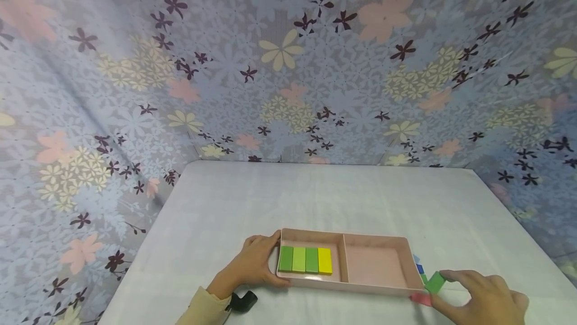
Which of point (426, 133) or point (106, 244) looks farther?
point (426, 133)

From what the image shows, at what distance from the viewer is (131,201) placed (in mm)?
583

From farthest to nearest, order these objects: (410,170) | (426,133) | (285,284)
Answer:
(410,170) > (426,133) > (285,284)

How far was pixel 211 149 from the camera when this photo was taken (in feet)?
2.46

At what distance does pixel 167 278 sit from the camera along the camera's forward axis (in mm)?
497

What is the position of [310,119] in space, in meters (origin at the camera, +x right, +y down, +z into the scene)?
(0.078, -0.132, 0.603)

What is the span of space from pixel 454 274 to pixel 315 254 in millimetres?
266

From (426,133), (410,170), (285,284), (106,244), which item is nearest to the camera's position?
(285,284)

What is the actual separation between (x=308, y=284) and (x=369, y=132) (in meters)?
0.47

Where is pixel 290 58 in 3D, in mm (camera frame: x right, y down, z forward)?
(18, -243, 463)

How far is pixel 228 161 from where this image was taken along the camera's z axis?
80.1 centimetres

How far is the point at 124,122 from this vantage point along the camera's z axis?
1.773 feet

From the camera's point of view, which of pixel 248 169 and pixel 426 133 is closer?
pixel 426 133

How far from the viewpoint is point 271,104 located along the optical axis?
56.4 cm

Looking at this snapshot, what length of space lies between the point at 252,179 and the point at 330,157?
0.906 feet

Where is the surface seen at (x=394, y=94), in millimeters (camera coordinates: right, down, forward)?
(268, -178, 519)

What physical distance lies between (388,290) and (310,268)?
0.16 metres

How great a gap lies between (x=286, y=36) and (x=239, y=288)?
0.58m

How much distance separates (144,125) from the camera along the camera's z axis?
0.59 m

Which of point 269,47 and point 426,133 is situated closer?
point 269,47

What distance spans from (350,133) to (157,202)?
654 mm

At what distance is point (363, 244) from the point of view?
0.53 meters

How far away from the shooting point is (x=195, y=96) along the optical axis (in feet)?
1.83
